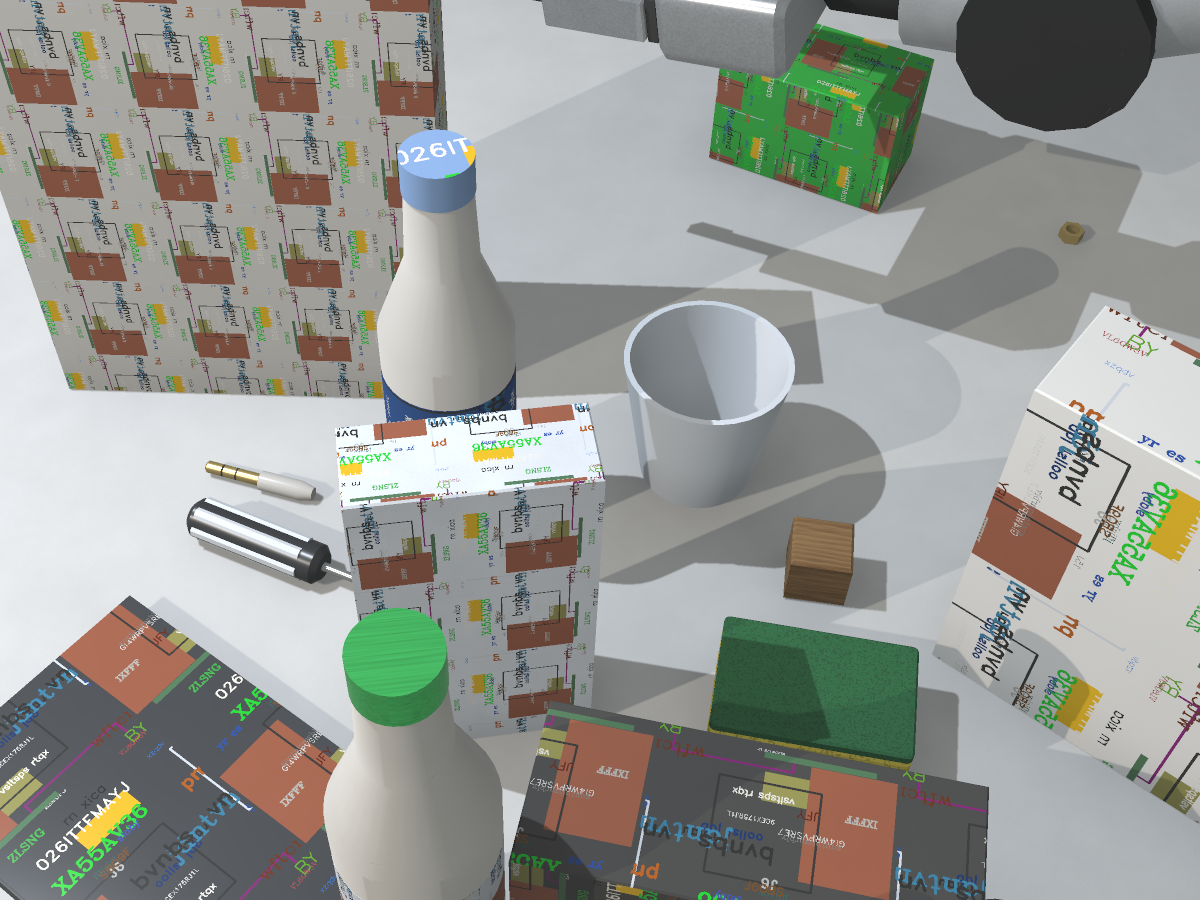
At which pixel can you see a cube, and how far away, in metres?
(819, 560), 0.703 metres

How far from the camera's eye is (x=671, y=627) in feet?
2.33

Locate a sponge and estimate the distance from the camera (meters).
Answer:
(816, 692), 0.652 meters

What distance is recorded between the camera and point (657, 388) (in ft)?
2.51

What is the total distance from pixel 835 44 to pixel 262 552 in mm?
466

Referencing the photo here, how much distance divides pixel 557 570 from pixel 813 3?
0.30 meters

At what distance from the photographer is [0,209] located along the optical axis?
88.5 centimetres

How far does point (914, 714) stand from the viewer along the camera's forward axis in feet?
2.12

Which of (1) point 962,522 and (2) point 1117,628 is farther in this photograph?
(1) point 962,522

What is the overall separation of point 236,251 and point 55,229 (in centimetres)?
8.5

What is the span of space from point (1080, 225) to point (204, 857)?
0.62 meters

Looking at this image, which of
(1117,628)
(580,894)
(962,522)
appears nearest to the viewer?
(580,894)

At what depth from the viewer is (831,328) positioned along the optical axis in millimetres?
847

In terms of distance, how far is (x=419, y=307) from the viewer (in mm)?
610

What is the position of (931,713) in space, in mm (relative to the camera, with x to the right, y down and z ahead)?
(154, 122, 686)

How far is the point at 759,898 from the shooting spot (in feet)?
1.73

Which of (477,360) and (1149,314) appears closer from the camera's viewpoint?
(477,360)

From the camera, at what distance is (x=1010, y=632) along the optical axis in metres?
0.66

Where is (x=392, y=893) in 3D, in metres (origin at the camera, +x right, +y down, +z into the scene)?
(-0.068, 0.145, 0.484)
